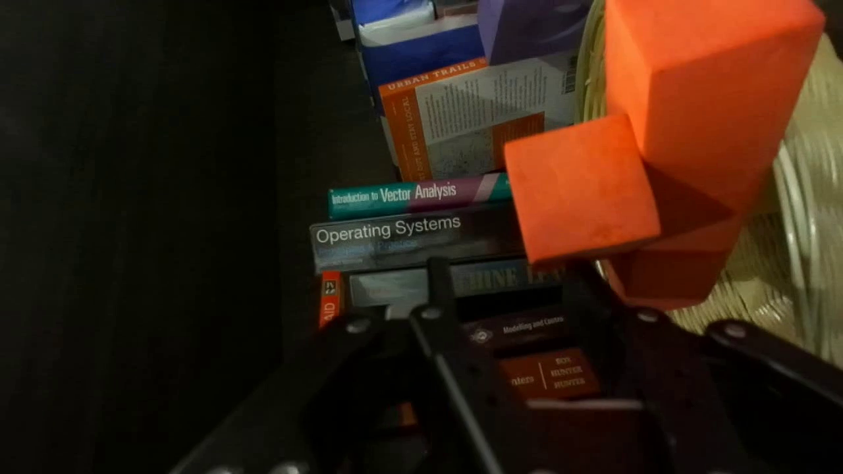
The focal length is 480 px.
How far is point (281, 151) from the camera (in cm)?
63.5
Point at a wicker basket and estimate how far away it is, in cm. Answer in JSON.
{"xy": [809, 131], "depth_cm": 14.7}
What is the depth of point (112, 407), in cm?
23.6
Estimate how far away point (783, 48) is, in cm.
10.9
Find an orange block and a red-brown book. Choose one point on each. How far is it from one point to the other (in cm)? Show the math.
Orange block: pixel (582, 188), depth ≈ 13.7 cm
Red-brown book: pixel (550, 374), depth ≈ 29.8 cm
Difference in the image plane ≈ 10.5 cm
Depth difference = 29.8 − 13.7 = 16.1 cm
Straight-line distance = √(difference in the image plane² + depth difference²) = √(10.5² + 16.1²) = 19.2 cm
